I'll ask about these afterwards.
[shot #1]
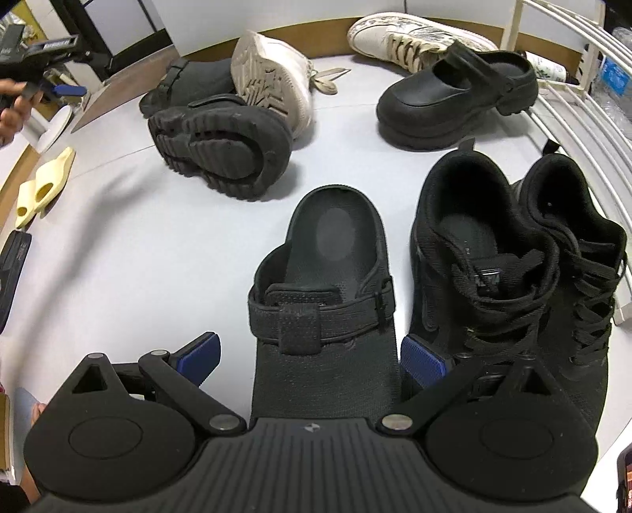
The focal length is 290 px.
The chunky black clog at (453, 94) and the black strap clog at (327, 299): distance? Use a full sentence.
The real-world distance between the chunky black clog at (453, 94) and the black strap clog at (327, 299) is approximately 29.4 cm.
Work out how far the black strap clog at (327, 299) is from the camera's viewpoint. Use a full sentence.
Relative to the camera, the black strap clog at (327, 299) sits at a depth of 18.8 cm.
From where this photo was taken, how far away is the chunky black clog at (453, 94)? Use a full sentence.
The image puts the chunky black clog at (453, 94) at a depth of 28.2 cm.
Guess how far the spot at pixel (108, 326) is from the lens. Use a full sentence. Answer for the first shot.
The spot at pixel (108, 326) has a depth from the camera of 31.9 cm.
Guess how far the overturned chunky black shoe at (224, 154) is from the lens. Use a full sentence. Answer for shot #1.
The distance between the lens and the overturned chunky black shoe at (224, 154) is 30.2 cm.
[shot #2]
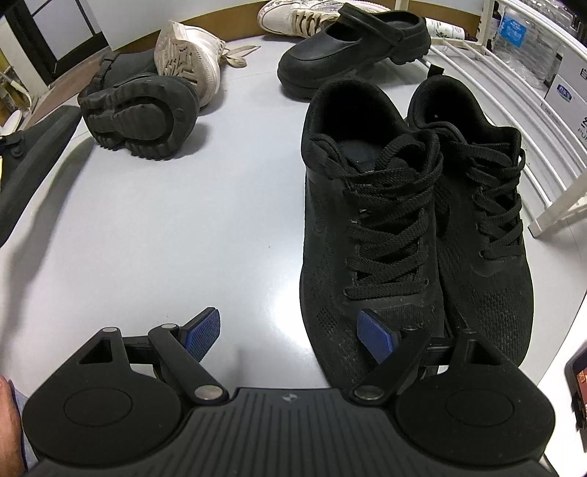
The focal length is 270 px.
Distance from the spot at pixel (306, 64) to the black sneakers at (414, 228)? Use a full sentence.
Between the black sneakers at (414, 228) and the spot at pixel (306, 64), the distance is 28.2 cm.
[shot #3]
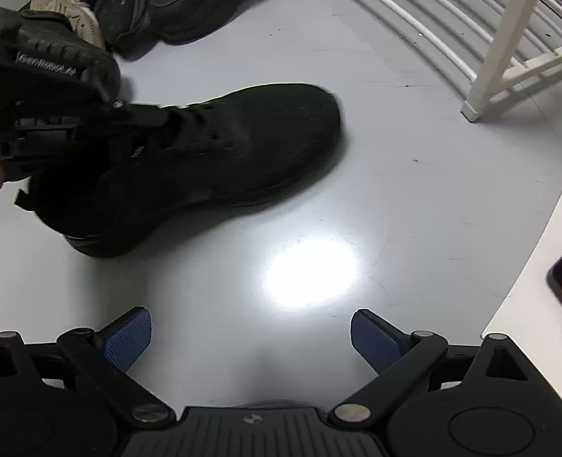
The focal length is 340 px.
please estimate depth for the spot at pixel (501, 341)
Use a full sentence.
In camera coordinates, the spot at pixel (501, 341) has a depth of 8.0 cm.
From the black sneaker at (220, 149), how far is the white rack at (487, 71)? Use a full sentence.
From the black sneaker at (220, 149) to the white rack at (487, 71) it is 23.7 cm.
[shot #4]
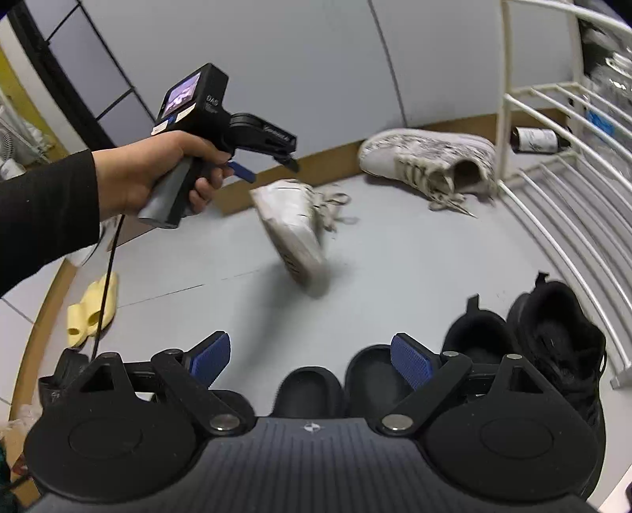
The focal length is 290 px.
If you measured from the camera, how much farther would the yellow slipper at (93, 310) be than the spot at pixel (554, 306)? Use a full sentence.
The camera's distance to the yellow slipper at (93, 310) is greater than its distance to the spot at pixel (554, 306) by 39.2 cm.
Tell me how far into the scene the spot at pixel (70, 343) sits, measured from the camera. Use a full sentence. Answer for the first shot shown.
The camera is separated from the spot at pixel (70, 343) by 31.9 cm.
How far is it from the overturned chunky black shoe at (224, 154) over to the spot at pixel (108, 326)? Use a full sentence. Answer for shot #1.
Measured point to point, the overturned chunky black shoe at (224, 154) and the spot at pixel (108, 326) are 27.2 cm apart.
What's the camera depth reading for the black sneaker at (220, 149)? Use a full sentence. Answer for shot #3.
In camera coordinates, the black sneaker at (220, 149) has a depth of 24.8 cm.
